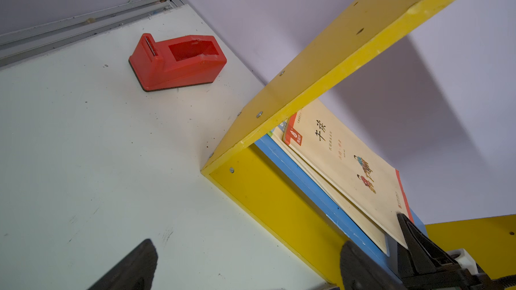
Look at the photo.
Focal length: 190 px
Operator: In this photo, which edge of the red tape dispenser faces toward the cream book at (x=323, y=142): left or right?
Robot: Right.
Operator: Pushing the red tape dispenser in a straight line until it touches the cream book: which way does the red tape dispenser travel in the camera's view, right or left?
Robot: Right.
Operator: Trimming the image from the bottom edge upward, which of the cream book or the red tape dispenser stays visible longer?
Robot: The red tape dispenser.
